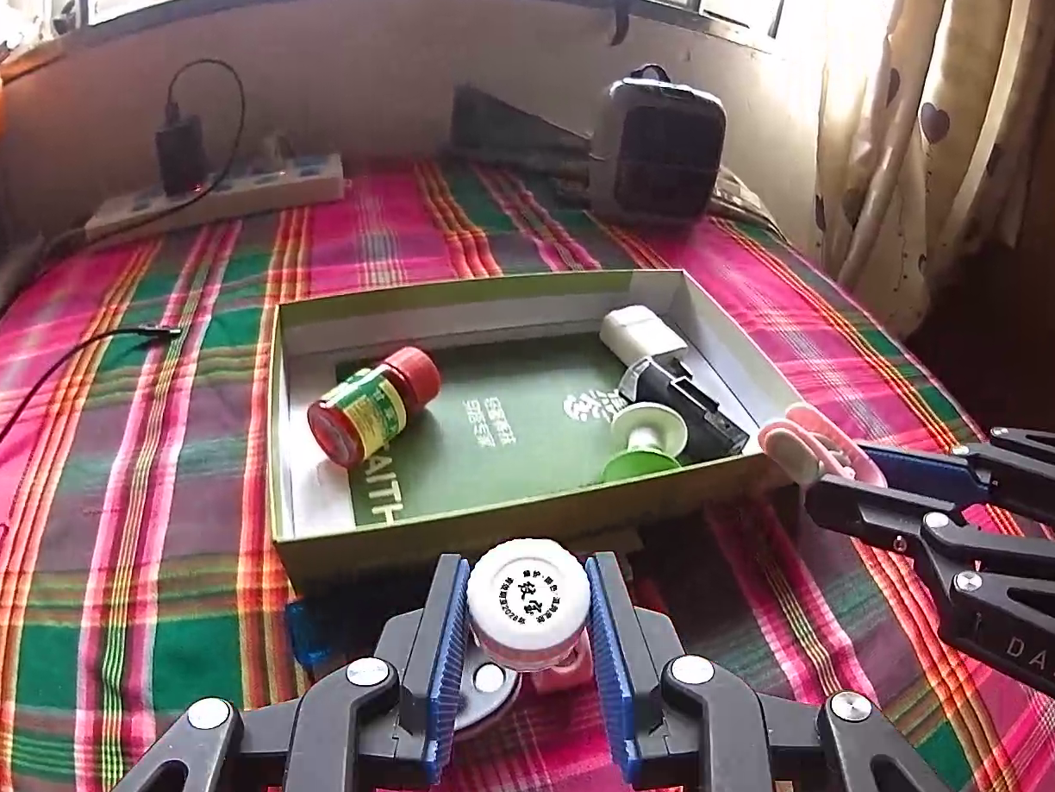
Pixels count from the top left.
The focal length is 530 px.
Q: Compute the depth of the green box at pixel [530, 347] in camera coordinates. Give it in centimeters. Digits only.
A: 29.3
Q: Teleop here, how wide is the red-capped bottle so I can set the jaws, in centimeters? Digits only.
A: 3.1
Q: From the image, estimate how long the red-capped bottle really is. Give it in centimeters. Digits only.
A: 6.1
